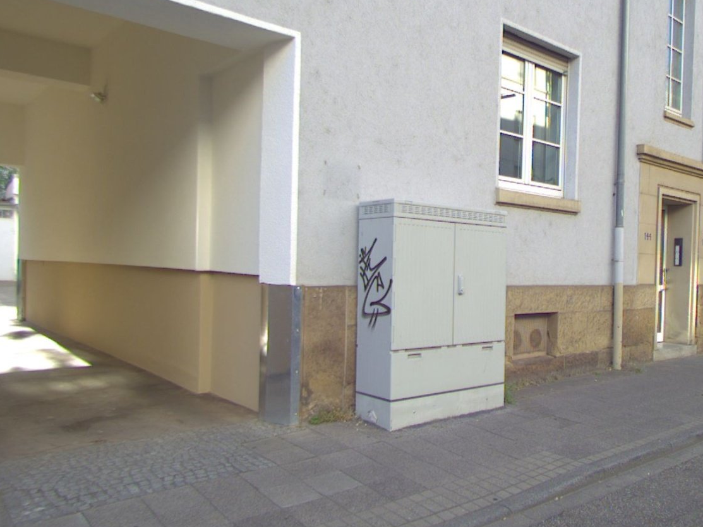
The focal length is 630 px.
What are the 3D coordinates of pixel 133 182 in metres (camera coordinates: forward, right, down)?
(8.13, -2.60, -0.95)

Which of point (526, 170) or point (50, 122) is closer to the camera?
point (526, 170)

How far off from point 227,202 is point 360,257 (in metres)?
1.53

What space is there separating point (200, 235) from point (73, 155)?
4.96 m

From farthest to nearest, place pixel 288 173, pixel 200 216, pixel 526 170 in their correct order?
pixel 526 170 > pixel 200 216 > pixel 288 173

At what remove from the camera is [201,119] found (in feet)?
21.4

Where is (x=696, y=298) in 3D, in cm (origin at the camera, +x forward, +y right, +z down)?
(931, 548, 52)

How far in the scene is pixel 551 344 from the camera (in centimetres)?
731

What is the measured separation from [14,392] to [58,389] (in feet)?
1.19

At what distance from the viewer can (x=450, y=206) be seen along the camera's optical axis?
17.9 feet

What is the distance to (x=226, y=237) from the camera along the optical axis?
6247 mm

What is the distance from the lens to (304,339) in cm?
518

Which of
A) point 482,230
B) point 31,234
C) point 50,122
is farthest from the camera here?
point 31,234

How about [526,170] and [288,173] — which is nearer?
[288,173]

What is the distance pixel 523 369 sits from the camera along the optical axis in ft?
22.5

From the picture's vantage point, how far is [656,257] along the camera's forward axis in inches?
336

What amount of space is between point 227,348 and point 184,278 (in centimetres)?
102

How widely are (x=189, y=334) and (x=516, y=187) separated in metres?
3.77

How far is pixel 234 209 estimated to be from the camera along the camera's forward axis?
20.0 ft

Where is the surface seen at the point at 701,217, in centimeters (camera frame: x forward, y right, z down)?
(931, 556, -71)

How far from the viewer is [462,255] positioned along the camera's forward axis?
555 cm

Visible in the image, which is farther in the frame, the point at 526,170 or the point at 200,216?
the point at 526,170

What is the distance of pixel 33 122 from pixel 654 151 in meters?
11.1
